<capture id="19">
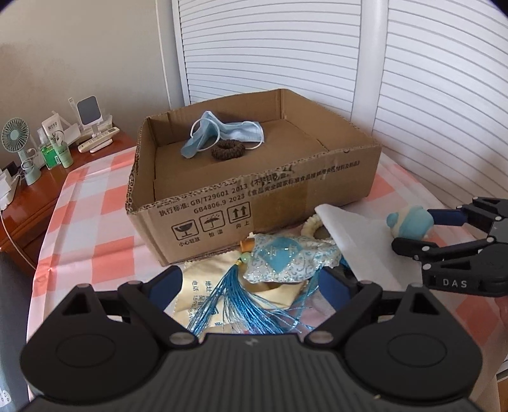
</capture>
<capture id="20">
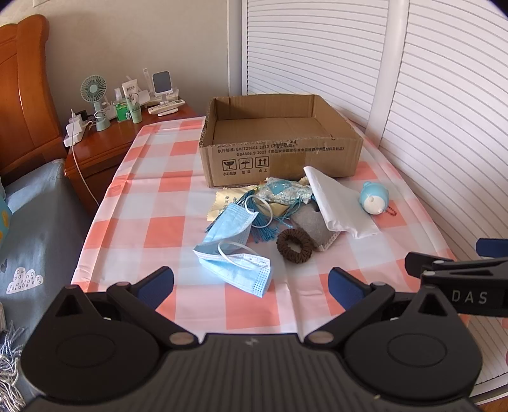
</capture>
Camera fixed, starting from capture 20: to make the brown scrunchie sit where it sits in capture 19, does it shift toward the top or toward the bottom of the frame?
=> toward the top
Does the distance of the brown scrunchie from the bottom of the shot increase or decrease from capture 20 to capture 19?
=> increase
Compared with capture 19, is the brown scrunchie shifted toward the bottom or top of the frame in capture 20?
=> bottom
